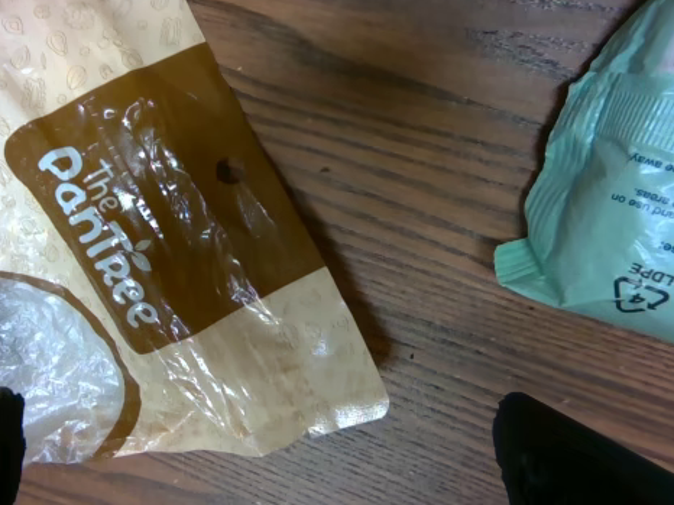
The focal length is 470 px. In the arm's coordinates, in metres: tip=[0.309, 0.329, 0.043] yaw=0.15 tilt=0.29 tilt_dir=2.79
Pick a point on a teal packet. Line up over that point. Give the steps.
Teal packet: at (624, 259)
Where the gripper would land: (307, 326)
Offset right in the image ≈ 0.066 m
Offset up in the image ≈ 0.031 m
Image right, in the arm's axes = (cos(yaw), sin(yaw)) = (cos(0.15), sin(0.15)) = (0.989, 0.149)
Image up, in the arm's axes = (-sin(yaw), cos(yaw)) = (-0.149, 0.989)
Move = offset right × image right + offset up × image up = 0.066 × (0.989, 0.149) + 0.031 × (-0.149, 0.989) = (0.061, 0.040) m
Target = tip + move = (0.309, 0.329) + (0.061, 0.040) = (0.370, 0.369) m
Length of the move = √(0.061² + 0.040²) = 0.073 m
Lined up before moving (within 0.02 m)? 0.073 ≥ 0.02, so no
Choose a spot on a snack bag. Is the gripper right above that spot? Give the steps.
Snack bag: at (67, 258)
Where the gripper would land: (307, 326)
Offset right in the image ≈ -0.068 m
Offset up in the image ≈ 0.017 m
Image right, in the arm's axes = (cos(yaw), sin(yaw)) = (cos(0.15), sin(0.15)) = (0.989, 0.149)
Image up, in the arm's axes = (-sin(yaw), cos(yaw)) = (-0.149, 0.989)
Move = offset right × image right + offset up × image up = -0.068 × (0.989, 0.149) + 0.017 × (-0.149, 0.989) = (-0.070, 0.007) m
Target = tip + move = (0.309, 0.329) + (-0.070, 0.007) = (0.239, 0.336) m
Length of the move = √((-0.070)² + 0.007²) = 0.070 m
Lined up (within 0.02 m)? 0.070 ≥ 0.02, so no
